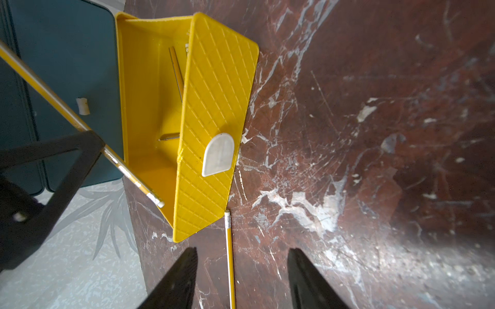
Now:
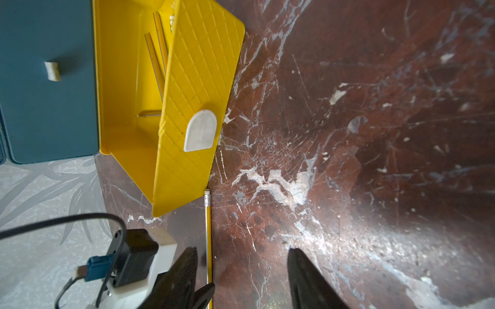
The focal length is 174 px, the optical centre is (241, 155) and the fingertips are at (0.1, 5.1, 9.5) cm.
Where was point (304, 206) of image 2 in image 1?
[334, 234]
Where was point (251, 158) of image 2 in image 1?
[271, 179]
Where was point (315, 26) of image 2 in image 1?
[335, 39]
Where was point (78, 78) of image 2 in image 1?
[105, 111]
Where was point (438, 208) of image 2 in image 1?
out of view
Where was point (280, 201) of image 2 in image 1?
[306, 226]
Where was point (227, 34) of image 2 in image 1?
[241, 56]
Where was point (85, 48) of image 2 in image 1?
[111, 82]
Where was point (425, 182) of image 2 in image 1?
[491, 212]
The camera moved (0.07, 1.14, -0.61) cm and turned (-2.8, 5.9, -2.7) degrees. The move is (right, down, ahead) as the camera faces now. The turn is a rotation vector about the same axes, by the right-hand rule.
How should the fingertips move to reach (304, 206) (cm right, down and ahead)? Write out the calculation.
In image 1: (334, 234)
Lens distortion: small, but non-square pixels can throw off triangulation
Depth by eye: about 14.8 cm
Right of the camera: about 5.4 cm
Down from the camera: about 4.1 cm
From the fingertips = (right, down, depth) - fingertips = (5.4, 4.1, 14.8) - (0.1, 5.1, 9.5) = (5.3, -1.0, 5.3) cm
Would the fingertips close on that exact spot? no
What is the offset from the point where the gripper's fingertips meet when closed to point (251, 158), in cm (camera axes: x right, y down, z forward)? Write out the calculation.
In image 1: (271, 179)
Lens distortion: small, but non-square pixels can throw off triangulation
Depth by eye: about 17.6 cm
Right of the camera = (x - centre x) * depth / focal length = (251 - 241) * 17.6 / 174 = 1.0 cm
Down from the camera = (y - centre y) * depth / focal length = (158 - 155) * 17.6 / 174 = 0.3 cm
From the fingertips = (right, down, depth) - fingertips = (1.0, 0.3, 17.6) - (0.1, 5.1, 9.5) = (0.9, -4.8, 8.1) cm
Would the fingertips close on that exact spot? no
